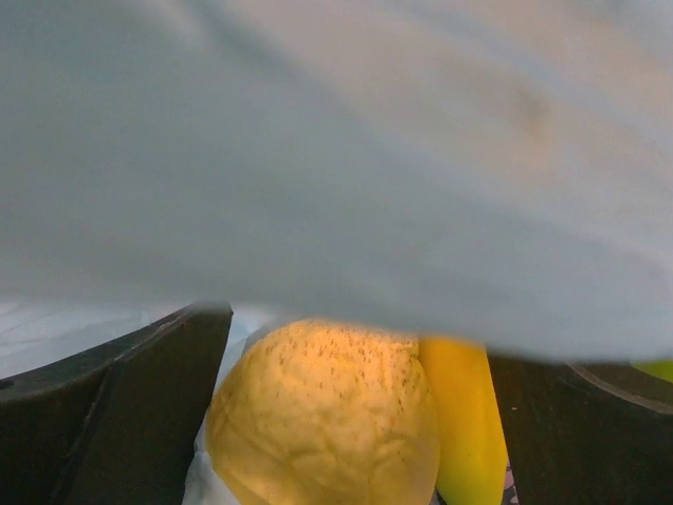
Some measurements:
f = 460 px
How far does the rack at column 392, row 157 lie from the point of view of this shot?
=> I can't spot any rack.
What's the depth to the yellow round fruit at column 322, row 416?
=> 11.0 cm from the camera.
